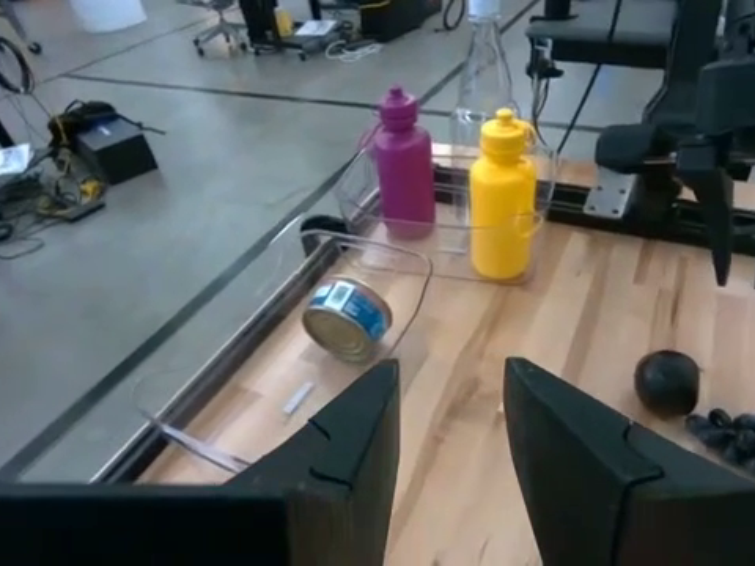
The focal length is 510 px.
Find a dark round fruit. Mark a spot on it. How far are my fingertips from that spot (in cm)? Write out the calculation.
Where the fingertips would meet: at (455, 376), depth ≈ 11.0 cm
Dark round fruit: at (667, 371), depth ≈ 43.3 cm
Ahead = object depth - fingertip depth = 43.3 - 11.0 = 32.3 cm
Right of the fingertips ≈ 21.1 cm
Down from the fingertips ≈ 5.3 cm
Total distance = sqrt(ahead^2 + right^2 + down^2) = sqrt(32.3^2 + 21.1^2 + 5.3^2) = 38.9 cm
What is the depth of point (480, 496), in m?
0.415
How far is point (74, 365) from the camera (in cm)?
179.9
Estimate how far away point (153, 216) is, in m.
2.573
